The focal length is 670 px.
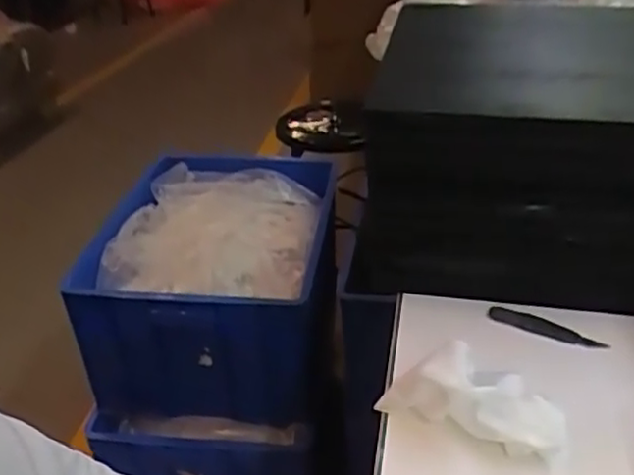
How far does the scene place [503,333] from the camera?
52.3 cm

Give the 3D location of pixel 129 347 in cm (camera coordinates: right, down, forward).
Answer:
(-31.5, 18.5, 112.2)

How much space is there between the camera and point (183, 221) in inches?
49.80

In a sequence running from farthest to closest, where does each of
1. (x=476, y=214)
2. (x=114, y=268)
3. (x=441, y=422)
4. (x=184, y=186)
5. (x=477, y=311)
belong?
(x=184, y=186) > (x=114, y=268) > (x=477, y=311) > (x=476, y=214) > (x=441, y=422)

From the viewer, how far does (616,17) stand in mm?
697

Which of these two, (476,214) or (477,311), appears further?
(477,311)

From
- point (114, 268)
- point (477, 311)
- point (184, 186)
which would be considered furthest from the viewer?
point (184, 186)

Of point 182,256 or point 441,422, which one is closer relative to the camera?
point 441,422

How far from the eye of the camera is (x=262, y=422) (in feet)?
3.755

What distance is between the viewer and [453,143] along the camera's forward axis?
1.514ft

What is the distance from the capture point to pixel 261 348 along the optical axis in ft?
3.449

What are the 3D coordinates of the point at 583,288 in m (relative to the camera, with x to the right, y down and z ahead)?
(0.204, 0.039, 0.513)

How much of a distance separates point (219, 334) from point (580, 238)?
2.234 feet

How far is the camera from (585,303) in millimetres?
524

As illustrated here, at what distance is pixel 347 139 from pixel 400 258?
1.012 metres

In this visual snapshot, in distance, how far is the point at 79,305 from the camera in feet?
3.575

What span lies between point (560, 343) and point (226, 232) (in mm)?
832

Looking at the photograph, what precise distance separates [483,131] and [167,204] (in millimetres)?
967

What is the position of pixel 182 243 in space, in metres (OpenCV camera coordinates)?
(-0.244, 0.012, 1.210)

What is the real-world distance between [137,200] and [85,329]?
33.5 centimetres

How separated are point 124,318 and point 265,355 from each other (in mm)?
239

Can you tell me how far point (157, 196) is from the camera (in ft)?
4.382

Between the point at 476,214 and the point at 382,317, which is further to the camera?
the point at 382,317
